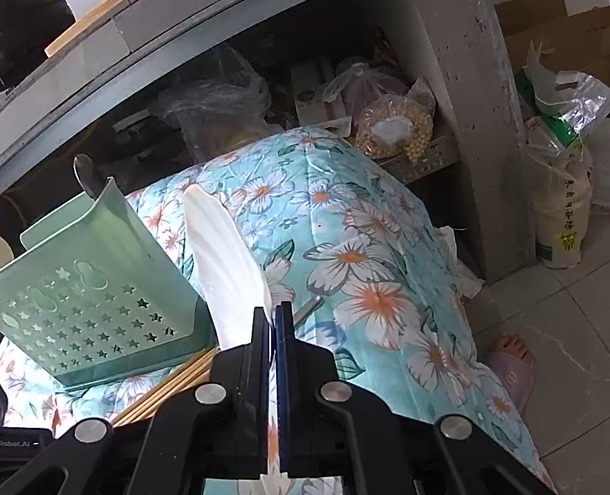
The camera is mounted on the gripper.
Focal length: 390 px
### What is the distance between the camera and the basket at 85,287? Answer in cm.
Roughly 23.8 centimeters.

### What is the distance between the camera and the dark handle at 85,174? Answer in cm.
Roughly 21.9 centimeters.

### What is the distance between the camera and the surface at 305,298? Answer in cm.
Roughly 27.2 centimeters.

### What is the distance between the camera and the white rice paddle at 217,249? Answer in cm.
Roughly 14.5 centimeters.

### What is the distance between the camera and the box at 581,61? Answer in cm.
Roughly 64.3 centimeters.

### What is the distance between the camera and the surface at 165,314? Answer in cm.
Roughly 26.1 centimeters.

